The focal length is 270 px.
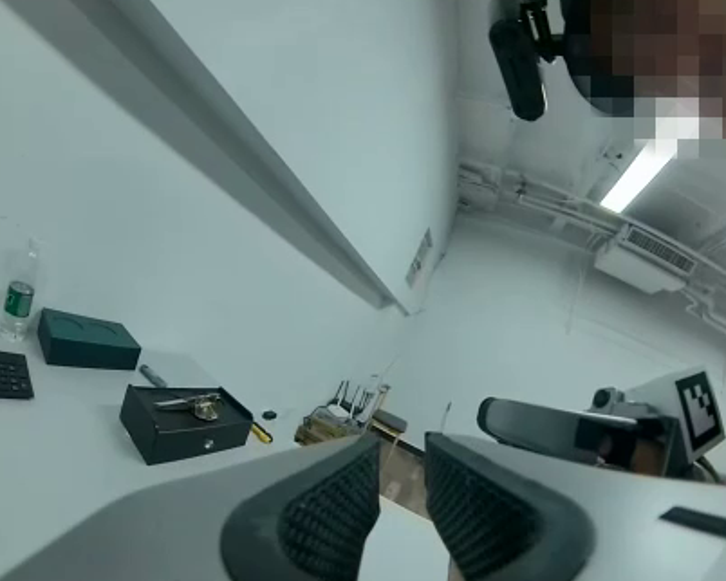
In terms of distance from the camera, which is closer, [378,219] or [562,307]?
[378,219]

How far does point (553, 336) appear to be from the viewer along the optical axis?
256.1cm

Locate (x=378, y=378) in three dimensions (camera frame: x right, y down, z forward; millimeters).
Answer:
(156, 965, 2907)

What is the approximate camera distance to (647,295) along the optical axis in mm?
2279

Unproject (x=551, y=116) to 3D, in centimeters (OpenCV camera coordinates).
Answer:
(147.7, -145.2, 168.6)

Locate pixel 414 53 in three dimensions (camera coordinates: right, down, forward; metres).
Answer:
(0.223, -1.224, 1.135)

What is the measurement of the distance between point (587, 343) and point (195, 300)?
3.48m

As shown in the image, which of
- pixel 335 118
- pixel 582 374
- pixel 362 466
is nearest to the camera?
pixel 362 466

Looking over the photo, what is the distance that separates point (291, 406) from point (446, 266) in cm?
233.9

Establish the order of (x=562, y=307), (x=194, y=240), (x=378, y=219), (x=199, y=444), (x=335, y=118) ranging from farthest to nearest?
(x=562, y=307) > (x=378, y=219) > (x=335, y=118) > (x=194, y=240) > (x=199, y=444)

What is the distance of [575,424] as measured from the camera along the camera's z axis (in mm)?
116

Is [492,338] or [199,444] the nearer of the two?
[199,444]

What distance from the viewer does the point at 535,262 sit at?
2.86 meters

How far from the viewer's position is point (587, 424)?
0.12 metres

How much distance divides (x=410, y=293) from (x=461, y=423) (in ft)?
4.96

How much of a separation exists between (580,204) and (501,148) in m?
1.07

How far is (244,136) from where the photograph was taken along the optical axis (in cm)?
74.9

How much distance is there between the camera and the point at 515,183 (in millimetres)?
2369

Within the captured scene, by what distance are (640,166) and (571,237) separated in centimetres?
172.1

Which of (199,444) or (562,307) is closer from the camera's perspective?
(199,444)

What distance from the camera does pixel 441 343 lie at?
2.92 metres

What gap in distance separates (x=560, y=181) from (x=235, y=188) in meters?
2.83

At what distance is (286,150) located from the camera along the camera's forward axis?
31.82 inches
